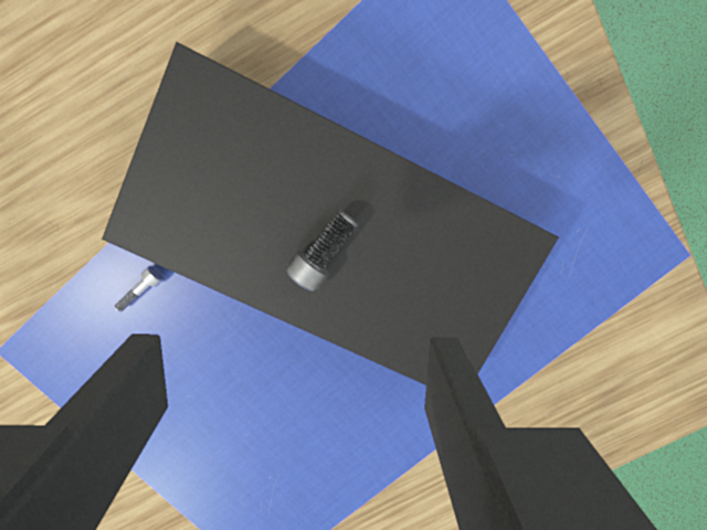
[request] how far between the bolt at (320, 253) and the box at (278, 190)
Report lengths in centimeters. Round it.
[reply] Approx. 4 cm
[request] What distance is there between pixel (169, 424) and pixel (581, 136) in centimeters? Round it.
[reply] Approx. 30 cm
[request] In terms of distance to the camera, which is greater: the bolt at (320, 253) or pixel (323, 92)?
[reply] Pixel (323, 92)
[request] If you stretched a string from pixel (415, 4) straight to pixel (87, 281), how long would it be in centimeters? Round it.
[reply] Approx. 24 cm
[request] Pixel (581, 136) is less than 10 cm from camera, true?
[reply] No
